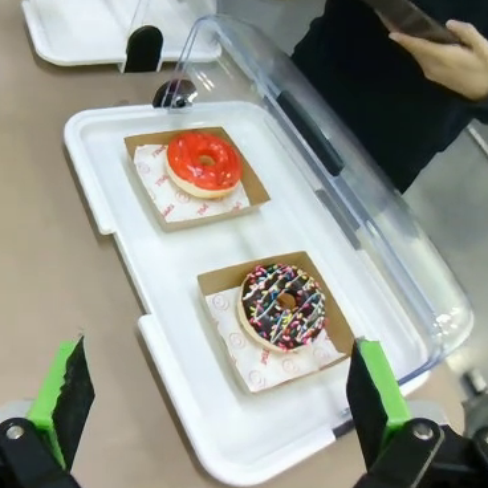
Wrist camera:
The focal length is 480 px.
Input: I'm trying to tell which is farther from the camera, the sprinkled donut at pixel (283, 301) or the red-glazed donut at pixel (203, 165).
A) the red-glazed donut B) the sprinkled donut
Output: A
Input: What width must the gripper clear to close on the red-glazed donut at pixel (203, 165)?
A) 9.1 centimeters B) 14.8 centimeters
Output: A
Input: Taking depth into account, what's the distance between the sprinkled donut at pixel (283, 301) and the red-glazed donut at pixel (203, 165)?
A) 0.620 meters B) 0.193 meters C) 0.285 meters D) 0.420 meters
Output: B
